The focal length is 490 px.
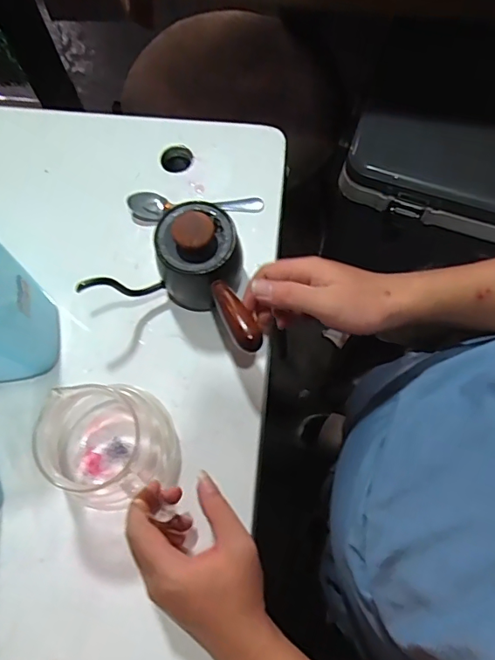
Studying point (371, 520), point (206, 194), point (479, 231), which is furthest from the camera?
point (479, 231)

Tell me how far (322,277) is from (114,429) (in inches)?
9.16

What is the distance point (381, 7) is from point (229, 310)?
1.143 feet

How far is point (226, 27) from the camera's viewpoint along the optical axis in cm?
75.7

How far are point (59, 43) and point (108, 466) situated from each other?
188.5 centimetres

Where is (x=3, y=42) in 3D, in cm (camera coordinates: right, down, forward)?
(-54.4, -64.2, 109.3)

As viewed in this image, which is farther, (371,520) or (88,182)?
(88,182)

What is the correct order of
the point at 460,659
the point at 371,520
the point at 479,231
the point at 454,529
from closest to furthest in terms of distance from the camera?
1. the point at 460,659
2. the point at 454,529
3. the point at 371,520
4. the point at 479,231

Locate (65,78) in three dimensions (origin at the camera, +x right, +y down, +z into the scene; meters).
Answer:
(-0.474, -0.653, 1.271)

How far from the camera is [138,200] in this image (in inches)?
19.98

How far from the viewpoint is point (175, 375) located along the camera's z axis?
46.4 cm

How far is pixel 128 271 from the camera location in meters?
0.503

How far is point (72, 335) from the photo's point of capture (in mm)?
474

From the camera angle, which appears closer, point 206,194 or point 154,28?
point 206,194

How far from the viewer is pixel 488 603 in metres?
0.226

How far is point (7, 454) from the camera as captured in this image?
17.29 inches

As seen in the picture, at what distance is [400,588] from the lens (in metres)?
0.306

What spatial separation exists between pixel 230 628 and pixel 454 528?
0.169 metres

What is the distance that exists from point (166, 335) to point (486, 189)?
0.470 m

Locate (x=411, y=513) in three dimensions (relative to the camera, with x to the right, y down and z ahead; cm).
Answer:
(10.3, 11.5, 30.5)

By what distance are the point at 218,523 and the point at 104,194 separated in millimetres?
368

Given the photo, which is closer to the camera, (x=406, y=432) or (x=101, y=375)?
(x=406, y=432)

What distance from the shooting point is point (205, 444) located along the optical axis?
443 mm
